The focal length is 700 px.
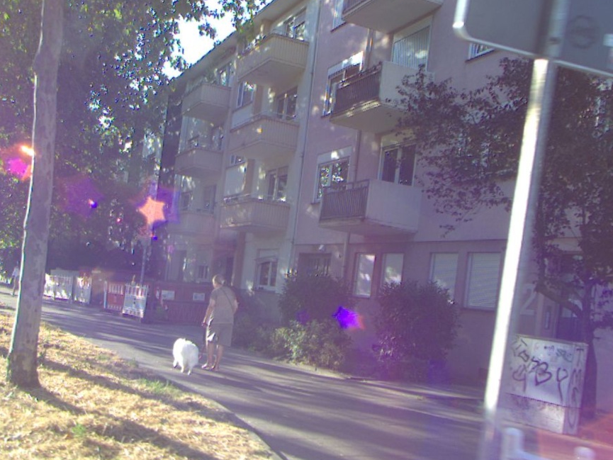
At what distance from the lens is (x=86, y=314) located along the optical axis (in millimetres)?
22627

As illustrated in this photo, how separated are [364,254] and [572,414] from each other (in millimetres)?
11421

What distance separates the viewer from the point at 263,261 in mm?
26204

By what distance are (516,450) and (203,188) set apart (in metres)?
26.9

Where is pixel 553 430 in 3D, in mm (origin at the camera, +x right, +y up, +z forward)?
(3006, -2385, 8917)

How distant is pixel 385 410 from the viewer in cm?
929

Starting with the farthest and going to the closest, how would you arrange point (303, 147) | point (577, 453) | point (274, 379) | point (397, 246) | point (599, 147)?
point (303, 147), point (397, 246), point (274, 379), point (599, 147), point (577, 453)

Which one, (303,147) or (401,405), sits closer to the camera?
(401,405)

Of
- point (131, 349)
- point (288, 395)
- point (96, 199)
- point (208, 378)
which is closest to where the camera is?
point (288, 395)

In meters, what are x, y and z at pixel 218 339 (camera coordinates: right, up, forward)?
(-1.43, -1.70, 11.13)

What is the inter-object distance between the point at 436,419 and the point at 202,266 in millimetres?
24416

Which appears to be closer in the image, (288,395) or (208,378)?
(288,395)

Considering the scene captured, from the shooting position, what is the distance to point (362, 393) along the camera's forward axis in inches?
427

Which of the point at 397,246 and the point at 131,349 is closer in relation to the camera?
the point at 131,349

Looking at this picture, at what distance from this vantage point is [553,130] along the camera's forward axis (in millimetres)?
2315

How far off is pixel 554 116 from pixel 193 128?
1370 inches

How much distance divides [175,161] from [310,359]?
2116cm

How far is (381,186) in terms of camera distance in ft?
57.0

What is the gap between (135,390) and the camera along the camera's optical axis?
7.99m

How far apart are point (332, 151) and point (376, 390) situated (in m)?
12.1

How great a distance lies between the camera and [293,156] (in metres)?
25.0

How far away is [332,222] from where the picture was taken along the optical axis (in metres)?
18.7

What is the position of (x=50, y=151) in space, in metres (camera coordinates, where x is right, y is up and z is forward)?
(-2.53, 0.76, 6.71)
